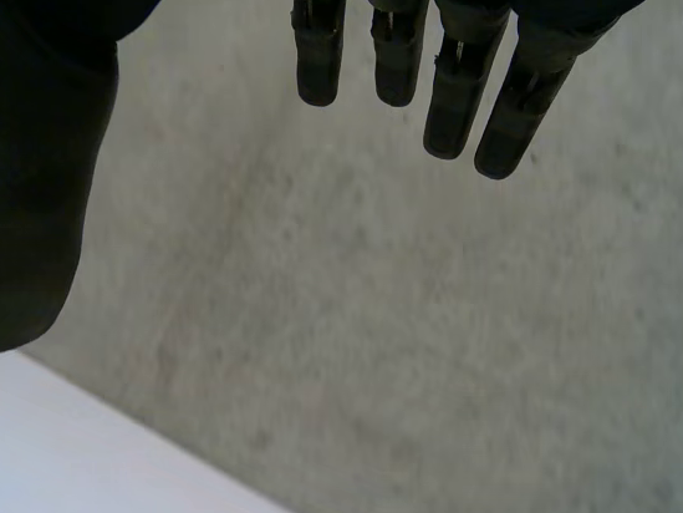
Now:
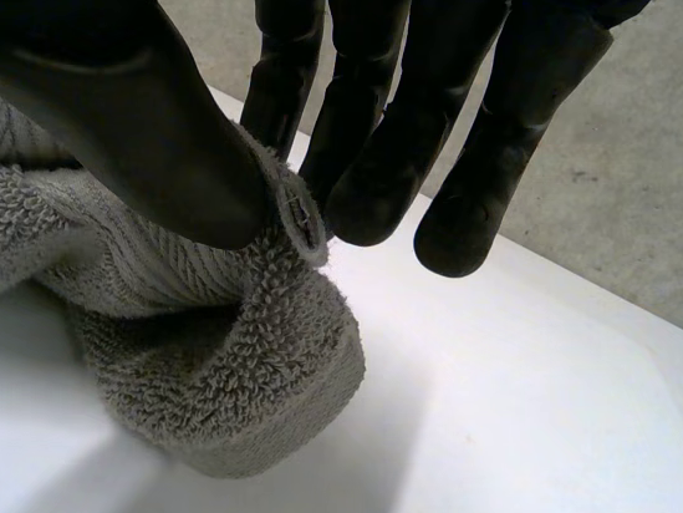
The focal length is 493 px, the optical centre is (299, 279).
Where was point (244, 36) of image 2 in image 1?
[104, 339]
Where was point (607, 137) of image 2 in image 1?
[417, 458]
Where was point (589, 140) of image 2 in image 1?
[403, 459]
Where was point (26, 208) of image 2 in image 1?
out of view
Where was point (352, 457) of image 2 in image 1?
out of view
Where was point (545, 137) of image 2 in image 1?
[369, 454]
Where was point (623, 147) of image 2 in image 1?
[430, 468]
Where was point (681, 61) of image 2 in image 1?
[460, 405]
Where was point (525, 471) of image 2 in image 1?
out of view
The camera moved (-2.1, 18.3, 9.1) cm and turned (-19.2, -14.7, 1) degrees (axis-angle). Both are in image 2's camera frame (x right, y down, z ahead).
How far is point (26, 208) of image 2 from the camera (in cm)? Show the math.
Same point in image 1: out of view, so can't triangulate
Estimated depth ≈ 13.6 cm
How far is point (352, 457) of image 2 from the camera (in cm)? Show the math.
Same point in image 1: out of view, so can't triangulate
Estimated depth ≈ 18.8 cm
